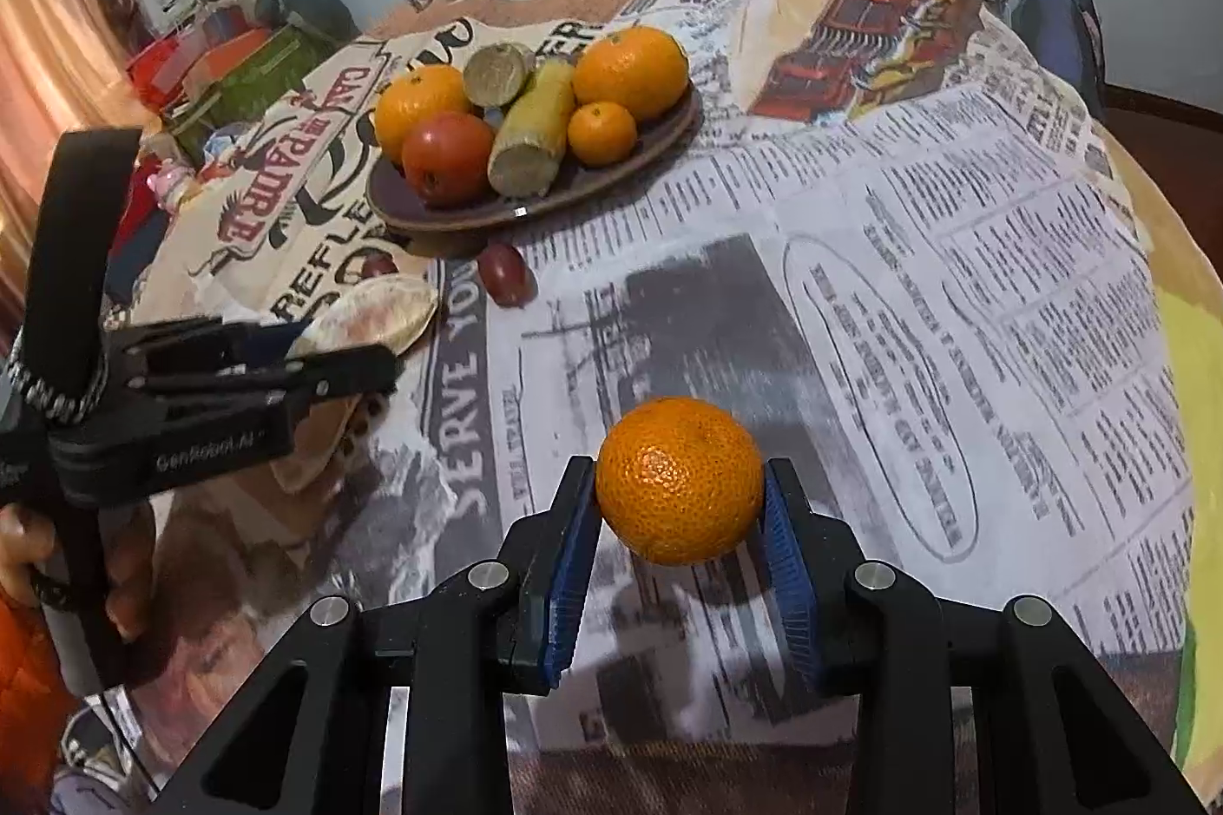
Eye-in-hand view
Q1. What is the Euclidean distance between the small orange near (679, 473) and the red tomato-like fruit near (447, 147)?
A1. 203 millimetres

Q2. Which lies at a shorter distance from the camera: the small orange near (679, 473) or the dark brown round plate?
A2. the small orange

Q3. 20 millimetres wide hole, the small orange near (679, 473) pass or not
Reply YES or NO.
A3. NO

